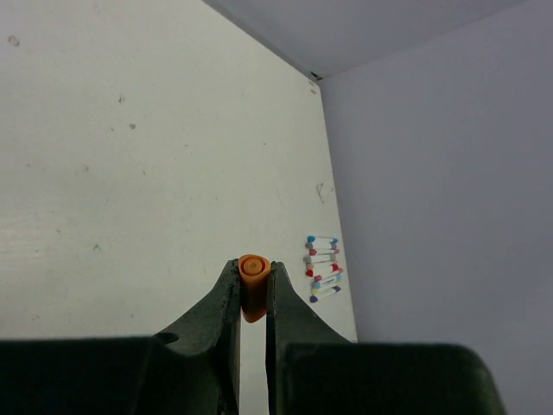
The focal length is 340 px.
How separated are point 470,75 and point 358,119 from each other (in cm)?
24.9

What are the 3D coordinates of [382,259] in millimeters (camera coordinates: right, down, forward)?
(235, 116, 786)

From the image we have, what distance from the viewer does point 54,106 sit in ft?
0.889

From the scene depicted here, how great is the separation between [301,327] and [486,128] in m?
0.758

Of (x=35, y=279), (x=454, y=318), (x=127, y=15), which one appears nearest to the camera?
(x=35, y=279)

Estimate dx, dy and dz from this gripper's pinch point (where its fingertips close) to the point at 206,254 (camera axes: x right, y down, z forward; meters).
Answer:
(-0.080, 0.028, 0.248)

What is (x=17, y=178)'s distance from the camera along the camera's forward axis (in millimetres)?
241

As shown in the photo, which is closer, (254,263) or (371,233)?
(254,263)

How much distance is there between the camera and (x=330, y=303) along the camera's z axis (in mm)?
672

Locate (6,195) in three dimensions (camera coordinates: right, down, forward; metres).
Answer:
(-0.194, -0.010, 0.234)

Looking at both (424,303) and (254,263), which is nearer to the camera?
(254,263)

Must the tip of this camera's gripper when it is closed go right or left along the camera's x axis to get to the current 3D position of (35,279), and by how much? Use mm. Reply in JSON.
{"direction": "left", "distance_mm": 170}

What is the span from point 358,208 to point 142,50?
1.939 ft

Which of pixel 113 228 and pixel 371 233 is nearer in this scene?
pixel 113 228

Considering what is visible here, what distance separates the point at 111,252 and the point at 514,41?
803 millimetres

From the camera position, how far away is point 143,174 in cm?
33.6

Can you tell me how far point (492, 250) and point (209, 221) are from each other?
0.584 metres

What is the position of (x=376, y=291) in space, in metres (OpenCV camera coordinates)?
(0.223, 0.192, 0.793)

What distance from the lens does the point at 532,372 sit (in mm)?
644

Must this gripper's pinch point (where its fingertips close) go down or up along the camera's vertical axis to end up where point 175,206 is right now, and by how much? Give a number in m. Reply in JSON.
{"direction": "up", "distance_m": 0.029}

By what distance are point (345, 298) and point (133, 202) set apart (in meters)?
0.549

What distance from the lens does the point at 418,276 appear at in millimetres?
747

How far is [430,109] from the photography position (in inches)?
28.98

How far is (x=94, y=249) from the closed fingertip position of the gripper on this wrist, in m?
0.201

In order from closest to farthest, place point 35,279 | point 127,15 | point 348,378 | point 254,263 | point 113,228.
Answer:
1. point 348,378
2. point 254,263
3. point 35,279
4. point 113,228
5. point 127,15

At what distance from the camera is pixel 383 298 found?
78.5 cm

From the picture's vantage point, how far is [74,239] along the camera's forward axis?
0.883 ft
